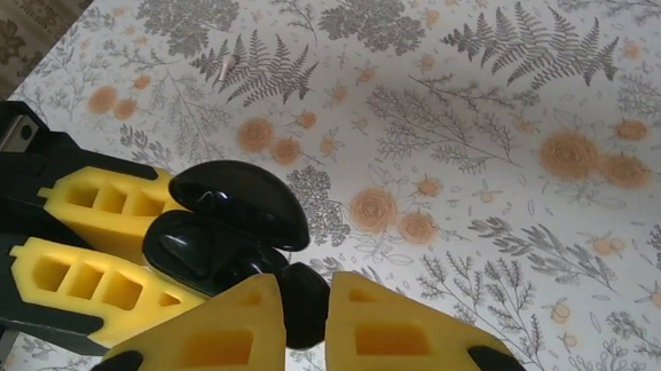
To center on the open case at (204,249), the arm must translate left.
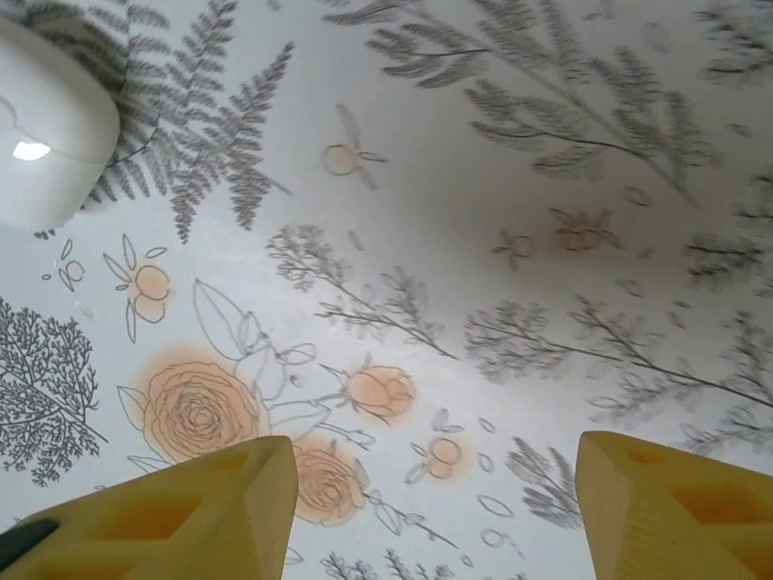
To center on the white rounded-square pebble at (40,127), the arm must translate left.
